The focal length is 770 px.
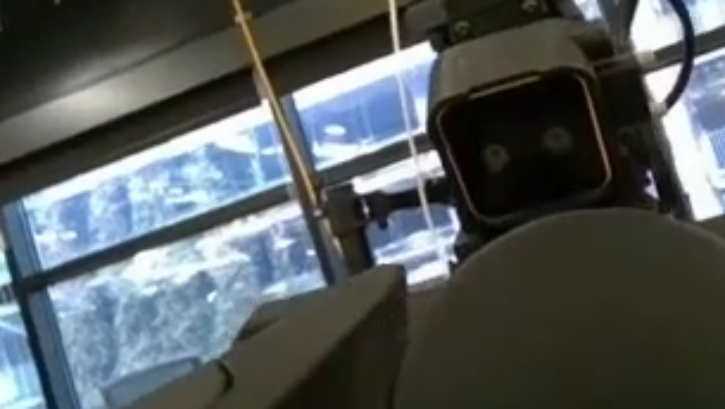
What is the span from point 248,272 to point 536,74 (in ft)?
12.590

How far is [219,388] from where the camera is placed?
7.4 cm

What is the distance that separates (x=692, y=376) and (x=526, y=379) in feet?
0.064

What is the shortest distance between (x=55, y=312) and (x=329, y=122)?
178.7 centimetres

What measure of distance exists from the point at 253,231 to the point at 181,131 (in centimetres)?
59.3

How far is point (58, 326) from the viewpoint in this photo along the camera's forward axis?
14.336ft

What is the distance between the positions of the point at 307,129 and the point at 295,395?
3730mm

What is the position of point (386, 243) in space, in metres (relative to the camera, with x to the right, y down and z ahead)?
(0.044, 0.063, 1.279)

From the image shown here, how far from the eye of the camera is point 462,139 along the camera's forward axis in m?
0.213

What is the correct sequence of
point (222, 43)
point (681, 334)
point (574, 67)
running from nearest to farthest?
point (681, 334), point (574, 67), point (222, 43)

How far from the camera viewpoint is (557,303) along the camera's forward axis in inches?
3.65

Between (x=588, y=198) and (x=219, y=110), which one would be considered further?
(x=219, y=110)

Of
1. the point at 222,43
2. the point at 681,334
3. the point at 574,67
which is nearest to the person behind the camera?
the point at 681,334

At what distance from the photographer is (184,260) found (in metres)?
4.098

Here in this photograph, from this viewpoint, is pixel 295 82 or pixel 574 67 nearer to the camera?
pixel 574 67

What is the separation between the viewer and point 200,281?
4.077 m

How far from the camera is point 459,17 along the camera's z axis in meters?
0.272

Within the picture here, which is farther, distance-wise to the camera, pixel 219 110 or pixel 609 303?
pixel 219 110

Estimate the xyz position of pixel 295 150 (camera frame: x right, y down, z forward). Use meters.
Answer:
(-0.294, -0.257, 3.792)

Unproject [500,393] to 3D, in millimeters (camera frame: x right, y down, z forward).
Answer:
(17, 22, 91)

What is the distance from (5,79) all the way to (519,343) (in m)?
4.402

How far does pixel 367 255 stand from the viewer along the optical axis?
1.259 m

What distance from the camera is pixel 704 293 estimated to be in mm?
87
